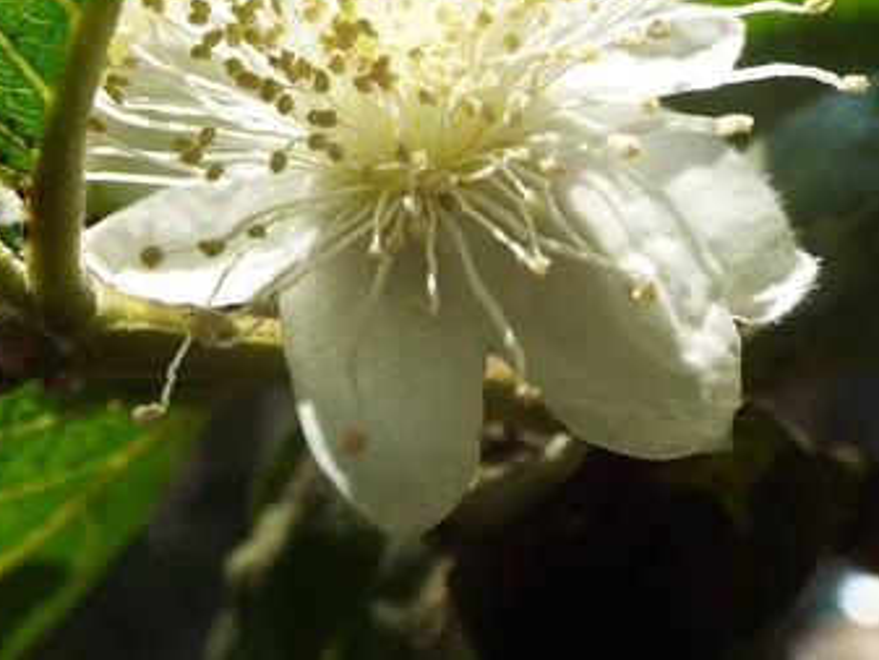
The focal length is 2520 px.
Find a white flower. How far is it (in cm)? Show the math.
Position in the image: (457, 157)
Edges: (113, 58), (812, 262)
Size in pixels = sqrt((812 - 113)^2 + (262 - 58)^2) = 728 px
Actual size: about 3.4 cm
Depth = focal length * actual size / size in pixels = 2520 * 3.4 / 728 = 11.8 cm
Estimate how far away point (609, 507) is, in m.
0.12
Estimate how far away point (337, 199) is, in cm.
11.8
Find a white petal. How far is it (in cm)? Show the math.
Position in the image: (622, 332)
Edges: (564, 160), (684, 455)
Size in pixels = sqrt((684 - 564)^2 + (455 - 160)^2) = 318 px
Actual size: about 1.4 cm
Depth = focal length * actual size / size in pixels = 2520 * 1.4 / 318 = 11.1 cm
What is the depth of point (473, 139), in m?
0.12
